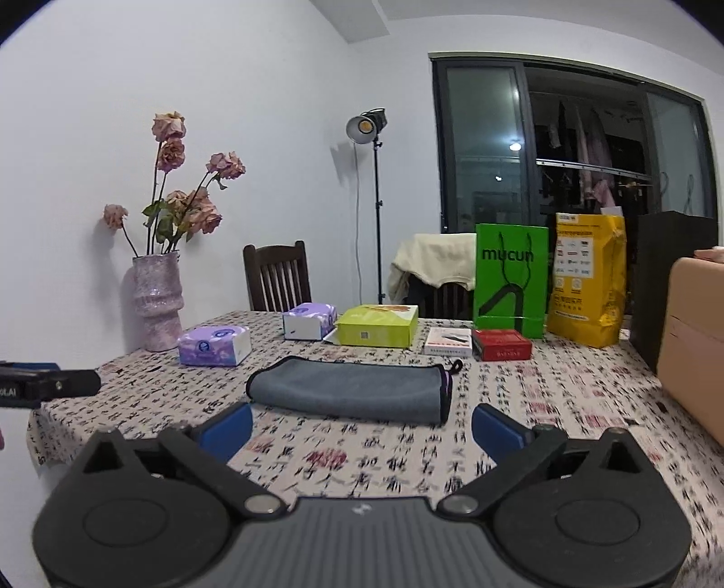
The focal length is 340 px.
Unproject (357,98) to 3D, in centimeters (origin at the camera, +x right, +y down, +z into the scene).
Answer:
(-4.8, -165.5, 204.8)

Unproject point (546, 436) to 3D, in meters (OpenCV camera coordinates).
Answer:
(0.050, 0.031, 0.080)

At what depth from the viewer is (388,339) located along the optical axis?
0.739m

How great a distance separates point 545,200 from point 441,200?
1343 millimetres

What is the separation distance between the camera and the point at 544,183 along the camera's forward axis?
2631 mm

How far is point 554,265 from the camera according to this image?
2.364 feet

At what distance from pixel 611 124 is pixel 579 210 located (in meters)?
1.252

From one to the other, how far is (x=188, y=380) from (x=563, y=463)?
0.646 m

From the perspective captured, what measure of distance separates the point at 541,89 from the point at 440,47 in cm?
146.0

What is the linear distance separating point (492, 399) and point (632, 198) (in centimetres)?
325.3

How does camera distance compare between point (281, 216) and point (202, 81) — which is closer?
point (202, 81)

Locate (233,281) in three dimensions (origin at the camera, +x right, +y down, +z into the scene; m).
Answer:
(-0.486, -0.163, 1.182)

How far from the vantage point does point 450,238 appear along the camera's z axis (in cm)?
161.9

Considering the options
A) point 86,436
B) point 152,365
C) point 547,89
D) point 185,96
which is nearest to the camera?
point 86,436

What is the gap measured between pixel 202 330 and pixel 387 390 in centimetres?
43.3

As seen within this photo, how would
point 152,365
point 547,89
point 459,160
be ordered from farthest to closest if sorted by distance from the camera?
point 547,89
point 459,160
point 152,365

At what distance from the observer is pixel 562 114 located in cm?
252.6

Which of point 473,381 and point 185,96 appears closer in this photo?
point 473,381

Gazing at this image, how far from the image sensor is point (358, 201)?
81.61 inches

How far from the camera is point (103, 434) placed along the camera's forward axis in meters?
0.067

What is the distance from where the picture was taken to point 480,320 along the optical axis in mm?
794

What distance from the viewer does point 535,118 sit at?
2.695 meters
